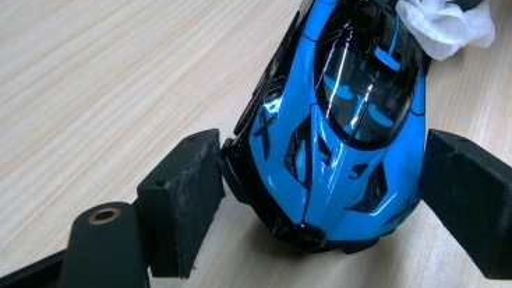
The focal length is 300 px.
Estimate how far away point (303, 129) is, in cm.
8.7
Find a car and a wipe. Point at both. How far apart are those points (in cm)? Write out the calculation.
Car: at (321, 158), depth ~ 8.6 cm
Wipe: at (447, 28), depth ~ 12.5 cm
Difference in the image plane ~ 7.5 cm
Depth difference = 12.5 - 8.6 = 3.9 cm
Total distance = sqrt(difference in the image plane**2 + depth difference**2) = sqrt(7.5**2 + 3.9**2) = 8.5 cm
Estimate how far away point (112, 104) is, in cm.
15.6
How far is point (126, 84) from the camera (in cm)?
16.3
